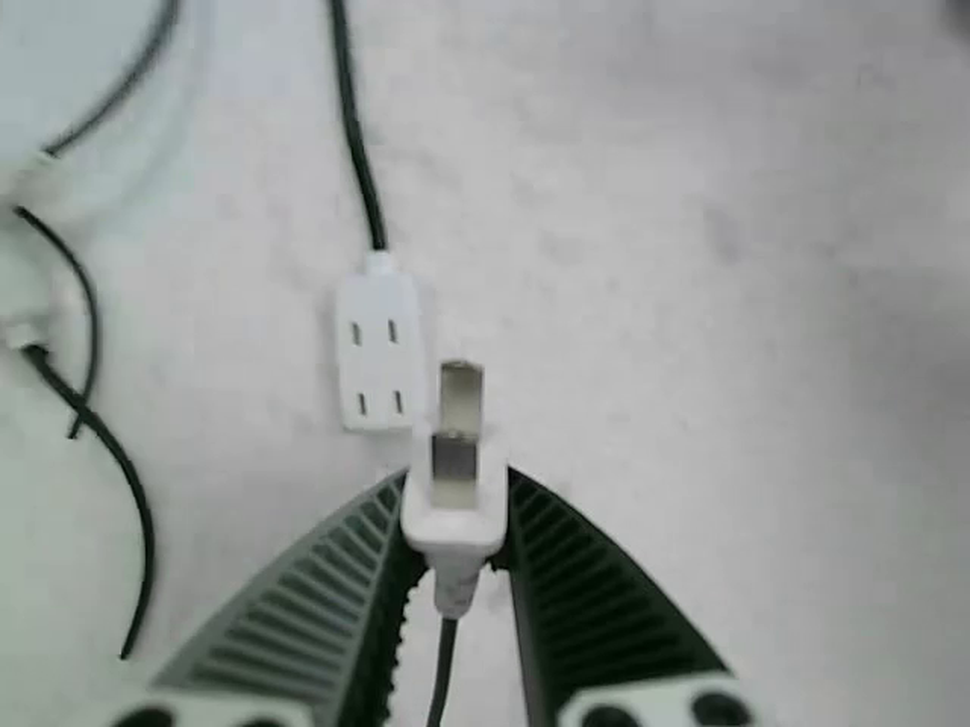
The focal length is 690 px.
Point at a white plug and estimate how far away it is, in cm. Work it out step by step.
Position in the image: (456, 488)
Edges: (403, 490), (506, 490)
Size in the image = 506 - 403 = 103 px
True size ~ 1.8 cm
Depth = focal length * true size / size in the image = 690 * 1.8 / 103 = 12.1 cm
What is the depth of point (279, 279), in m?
0.23
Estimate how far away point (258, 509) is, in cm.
24.1
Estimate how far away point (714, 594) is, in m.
0.21
